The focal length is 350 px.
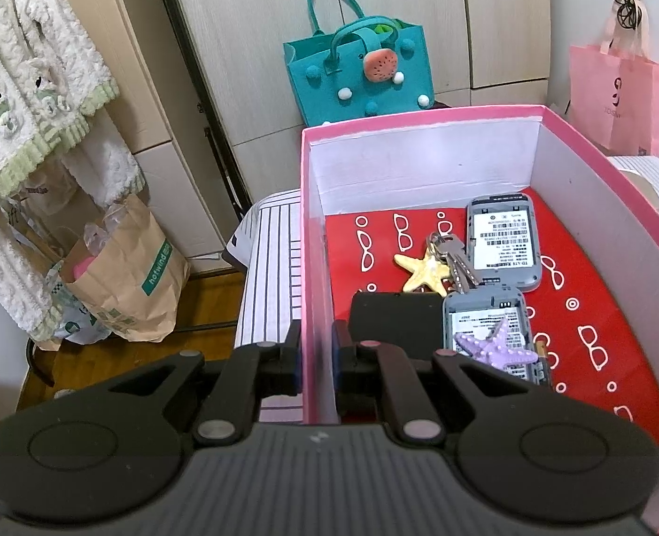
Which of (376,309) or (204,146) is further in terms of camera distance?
(204,146)

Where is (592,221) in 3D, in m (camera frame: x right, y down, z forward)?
(0.197, -0.031, 0.206)

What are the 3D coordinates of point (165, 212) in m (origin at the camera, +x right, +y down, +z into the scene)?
(-0.543, -0.180, 1.063)

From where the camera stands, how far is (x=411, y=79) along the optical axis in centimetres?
66.4

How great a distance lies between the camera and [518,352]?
0.600 ft

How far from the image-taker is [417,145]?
25.7 cm

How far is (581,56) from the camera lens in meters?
0.631

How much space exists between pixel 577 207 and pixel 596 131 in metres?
0.800

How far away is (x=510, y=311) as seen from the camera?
0.216m

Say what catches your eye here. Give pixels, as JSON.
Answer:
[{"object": "pink box", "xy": [313, 238]}]

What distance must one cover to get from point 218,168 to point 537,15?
118.1 centimetres

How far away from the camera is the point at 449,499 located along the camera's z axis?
4.2 centimetres

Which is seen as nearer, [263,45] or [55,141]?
[55,141]

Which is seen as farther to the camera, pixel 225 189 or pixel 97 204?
pixel 225 189

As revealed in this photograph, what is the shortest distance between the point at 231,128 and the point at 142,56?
33.8 centimetres

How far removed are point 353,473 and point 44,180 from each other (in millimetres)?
1168

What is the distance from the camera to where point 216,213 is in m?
1.125

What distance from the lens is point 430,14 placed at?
2.314 ft
